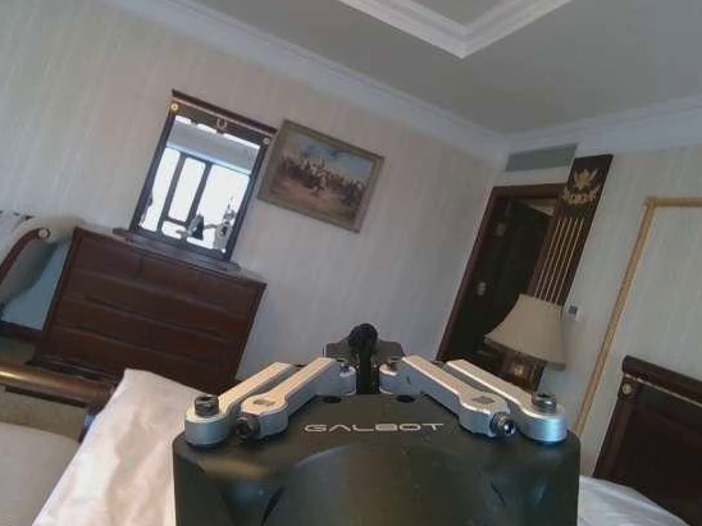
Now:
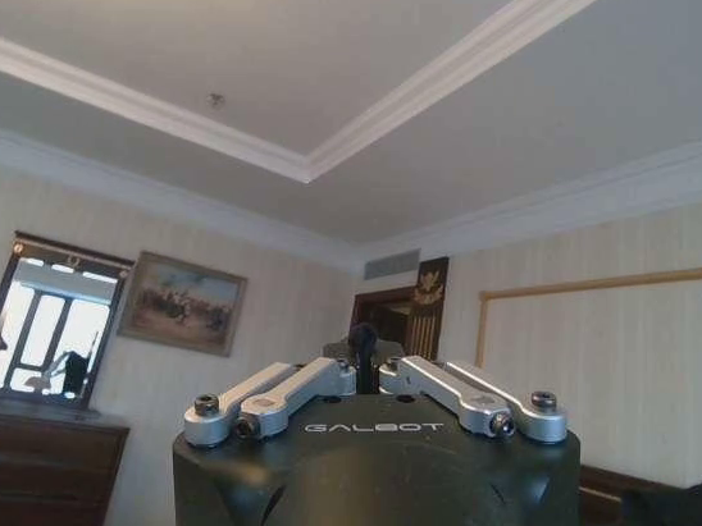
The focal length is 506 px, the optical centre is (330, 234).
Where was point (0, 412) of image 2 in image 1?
[159, 253]
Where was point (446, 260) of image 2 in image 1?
[608, 158]
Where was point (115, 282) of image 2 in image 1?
[258, 148]
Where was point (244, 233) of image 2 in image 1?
[384, 110]
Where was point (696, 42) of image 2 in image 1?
out of view
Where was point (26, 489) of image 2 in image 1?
[180, 320]
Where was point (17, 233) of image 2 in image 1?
[173, 92]
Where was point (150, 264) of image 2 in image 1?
[291, 133]
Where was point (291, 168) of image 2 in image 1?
[447, 39]
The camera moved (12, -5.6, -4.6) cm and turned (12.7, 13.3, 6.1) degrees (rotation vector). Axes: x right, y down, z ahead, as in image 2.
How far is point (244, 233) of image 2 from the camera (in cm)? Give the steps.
In image 1: (384, 110)
Lens distortion: small
With the camera's turn undone = (384, 110) rotated by (-12.7, -13.3, -6.1) degrees = (259, 226)
Parallax in x = 259 − 244 = 15 px
Pixels from centre = 259 − 330 = -71 px
Depth = (focal length × move right − pixels from centre × move ahead) / parallax = (506 × 12 − (-71) × (-4.6)) / 15 = (6072 − 326.6) / 15 = 5745.4 / 15 = 383.0 cm
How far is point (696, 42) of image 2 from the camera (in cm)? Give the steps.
In image 1: out of view, so can't triangulate
Depth by eye ≈ 149.0 cm
